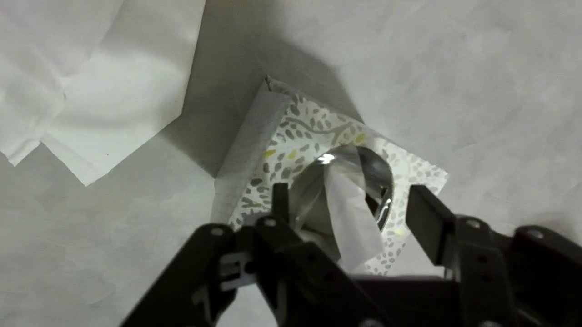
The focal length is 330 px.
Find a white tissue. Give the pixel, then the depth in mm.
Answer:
[352, 222], 159 mm

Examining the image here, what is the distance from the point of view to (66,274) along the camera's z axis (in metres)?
0.32

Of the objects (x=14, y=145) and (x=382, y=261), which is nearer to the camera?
(x=382, y=261)

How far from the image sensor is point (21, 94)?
252mm

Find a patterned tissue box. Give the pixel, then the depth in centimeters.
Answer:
(318, 118), 17.8 centimeters

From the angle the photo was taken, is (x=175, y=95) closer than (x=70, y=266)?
Yes

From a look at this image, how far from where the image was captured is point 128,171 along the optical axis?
301mm

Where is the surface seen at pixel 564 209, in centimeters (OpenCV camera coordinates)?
(32.7, 5.3, 40.0)

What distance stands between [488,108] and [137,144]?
339 mm

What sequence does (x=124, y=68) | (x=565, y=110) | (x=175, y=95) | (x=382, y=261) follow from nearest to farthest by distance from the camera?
1. (x=382, y=261)
2. (x=124, y=68)
3. (x=175, y=95)
4. (x=565, y=110)

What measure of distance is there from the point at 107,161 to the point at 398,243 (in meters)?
0.25

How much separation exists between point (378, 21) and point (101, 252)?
33.6 cm

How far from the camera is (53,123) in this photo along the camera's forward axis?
0.862ft

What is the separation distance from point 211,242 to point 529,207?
1.362ft

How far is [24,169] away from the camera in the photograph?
28.7 centimetres

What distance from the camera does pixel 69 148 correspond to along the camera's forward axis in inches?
11.00

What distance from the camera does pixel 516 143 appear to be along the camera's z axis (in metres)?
0.36

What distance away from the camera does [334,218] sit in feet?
0.56

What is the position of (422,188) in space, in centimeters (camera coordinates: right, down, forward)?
(6.1, 1.1, 15.5)
